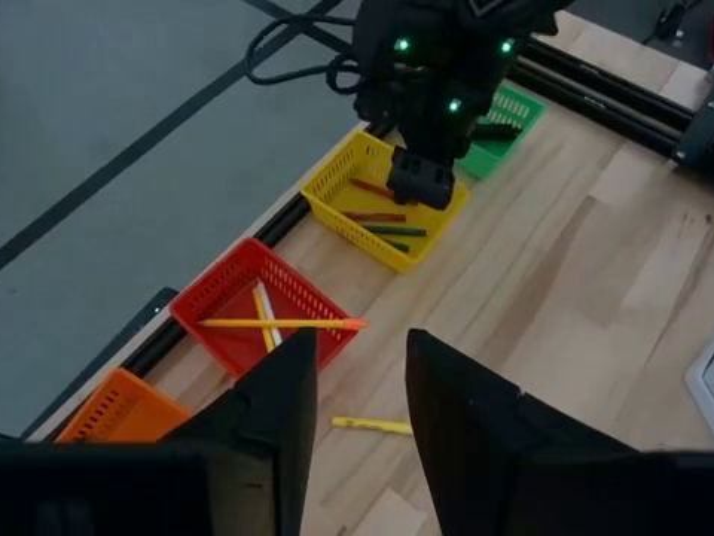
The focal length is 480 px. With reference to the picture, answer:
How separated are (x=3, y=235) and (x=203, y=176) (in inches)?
26.11

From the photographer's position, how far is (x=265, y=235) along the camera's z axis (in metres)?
0.541

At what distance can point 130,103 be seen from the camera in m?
1.761

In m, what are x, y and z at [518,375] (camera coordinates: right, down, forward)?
(0.162, 0.109, 0.495)

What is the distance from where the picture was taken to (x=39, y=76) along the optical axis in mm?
1802

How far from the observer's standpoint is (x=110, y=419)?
1.423 feet

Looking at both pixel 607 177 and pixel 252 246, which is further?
pixel 607 177

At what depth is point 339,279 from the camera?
53.5 cm

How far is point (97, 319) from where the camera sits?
53.49 inches

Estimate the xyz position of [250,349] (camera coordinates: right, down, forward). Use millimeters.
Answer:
(-110, 83, 488)

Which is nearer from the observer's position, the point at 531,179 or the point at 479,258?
the point at 479,258

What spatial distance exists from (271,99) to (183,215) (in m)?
0.591

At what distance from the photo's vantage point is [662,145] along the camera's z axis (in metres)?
0.633

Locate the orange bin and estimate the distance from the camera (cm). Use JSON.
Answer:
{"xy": [109, 410], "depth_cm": 42.6}

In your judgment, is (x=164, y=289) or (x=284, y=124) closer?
(x=164, y=289)

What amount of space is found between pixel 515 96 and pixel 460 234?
7.62 inches

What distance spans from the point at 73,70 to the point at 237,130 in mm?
747

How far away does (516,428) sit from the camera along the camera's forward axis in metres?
0.065
